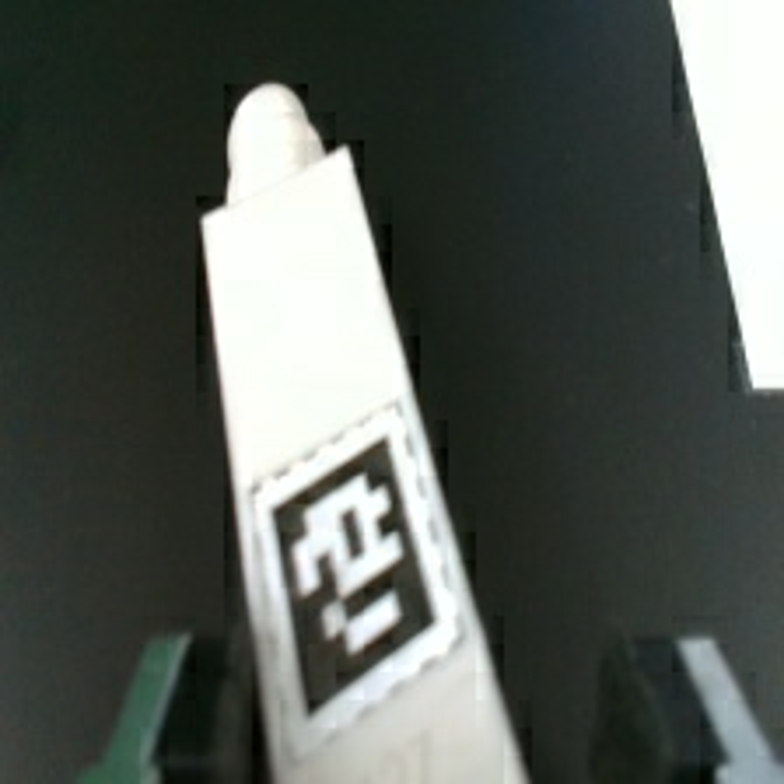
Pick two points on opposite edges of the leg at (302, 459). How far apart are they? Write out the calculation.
Actual span ≈ 3.1 cm
Opposite edges: (231, 480), (420, 426)
Span in the image = sqrt((420 - 231)^2 + (480 - 426)^2) = 197 px
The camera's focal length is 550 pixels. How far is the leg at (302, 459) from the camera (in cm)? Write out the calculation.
Depth = focal length * actual span / span in the image = 550 * 3.1 / 197 = 8.7 cm
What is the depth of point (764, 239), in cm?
13.7
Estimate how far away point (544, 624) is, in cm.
10.9
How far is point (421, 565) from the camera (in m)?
0.083
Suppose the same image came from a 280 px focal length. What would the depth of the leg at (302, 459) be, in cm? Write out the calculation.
Depth = focal length * actual span / span in the image = 280 * 3.1 / 197 = 4.4 cm
